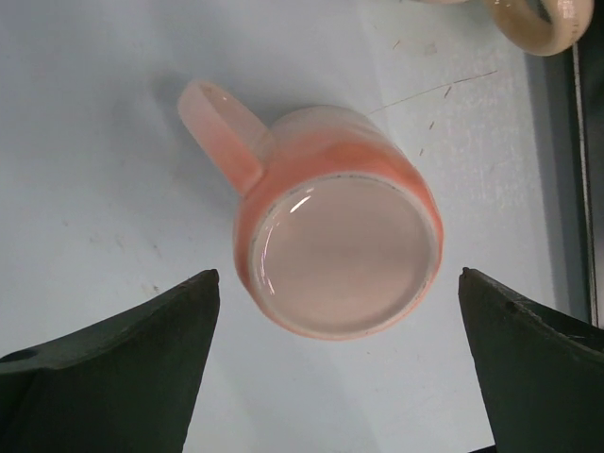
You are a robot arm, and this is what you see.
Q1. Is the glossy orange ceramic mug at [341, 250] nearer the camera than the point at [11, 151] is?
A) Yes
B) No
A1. A

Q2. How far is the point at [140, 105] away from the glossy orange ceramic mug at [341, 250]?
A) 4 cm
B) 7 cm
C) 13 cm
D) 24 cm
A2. C

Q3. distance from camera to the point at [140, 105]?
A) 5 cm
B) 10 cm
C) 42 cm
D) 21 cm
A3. D

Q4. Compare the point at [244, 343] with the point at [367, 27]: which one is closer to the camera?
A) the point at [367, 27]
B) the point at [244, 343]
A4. A

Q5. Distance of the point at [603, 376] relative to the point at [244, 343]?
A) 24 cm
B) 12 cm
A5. A

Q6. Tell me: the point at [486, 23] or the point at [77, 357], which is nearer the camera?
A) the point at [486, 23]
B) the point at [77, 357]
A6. B

